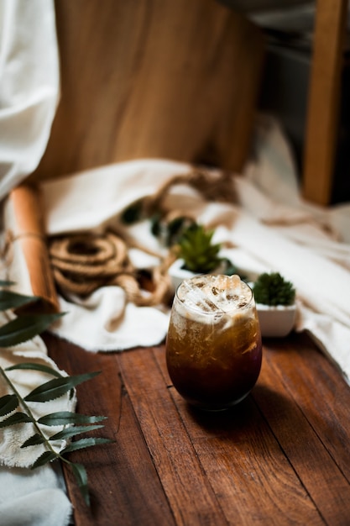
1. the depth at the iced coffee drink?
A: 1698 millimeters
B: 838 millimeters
B
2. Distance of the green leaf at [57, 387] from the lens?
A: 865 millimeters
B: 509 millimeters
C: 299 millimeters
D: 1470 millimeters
A
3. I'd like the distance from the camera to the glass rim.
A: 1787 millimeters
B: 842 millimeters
B
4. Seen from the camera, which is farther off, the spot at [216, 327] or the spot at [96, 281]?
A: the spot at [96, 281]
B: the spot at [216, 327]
A
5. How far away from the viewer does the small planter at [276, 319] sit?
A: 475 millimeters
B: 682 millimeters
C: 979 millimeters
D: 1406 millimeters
C
